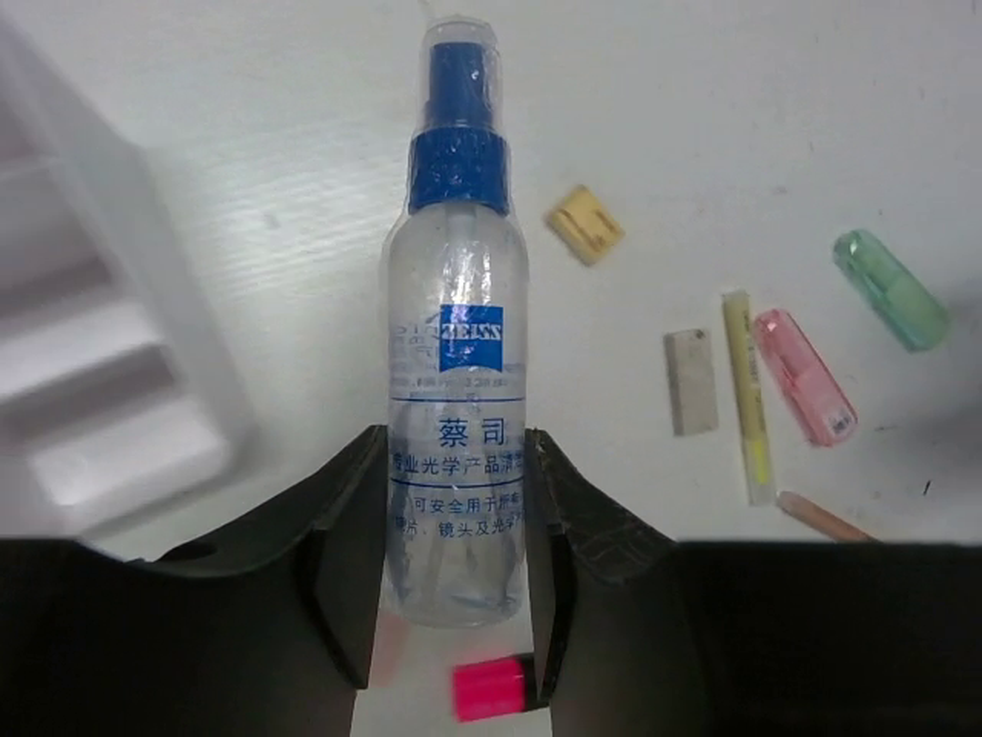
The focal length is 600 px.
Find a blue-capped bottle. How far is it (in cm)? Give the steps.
Position in the image: (458, 260)
Endpoints: (388, 322), (525, 322)
Size in pixels = 525 - 388 = 137 px
True size ≈ 3.0 cm
Distance from the camera = focal length · true size / size in pixels = 600 · 3.0 / 137 = 13.1 cm
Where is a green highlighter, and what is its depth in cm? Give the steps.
Position in the image: (898, 298)
Endpoints: (872, 306), (908, 272)
Size in pixels = √((908 - 872)² + (306 - 272)²) = 50 px
True size ≈ 2.7 cm
Distance from the camera = focal length · true size / size in pixels = 600 · 2.7 / 50 = 32.4 cm
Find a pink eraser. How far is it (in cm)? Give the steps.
Position in the image: (820, 406)
Endpoints: (764, 314), (842, 441)
Size in pixels = √((842 - 764)² + (441 - 314)²) = 149 px
True size ≈ 8.6 cm
Distance from the camera = focal length · true size / size in pixels = 600 · 8.6 / 149 = 34.6 cm
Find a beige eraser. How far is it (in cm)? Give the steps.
Position in the image: (580, 221)
Endpoints: (563, 201), (608, 250)
Size in pixels = √((608 - 563)² + (250 - 201)²) = 67 px
True size ≈ 3.3 cm
Distance from the camera = focal length · true size / size in pixels = 600 · 3.3 / 67 = 29.6 cm
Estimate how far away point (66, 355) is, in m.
0.252
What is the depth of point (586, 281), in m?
0.310
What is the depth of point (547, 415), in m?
0.310
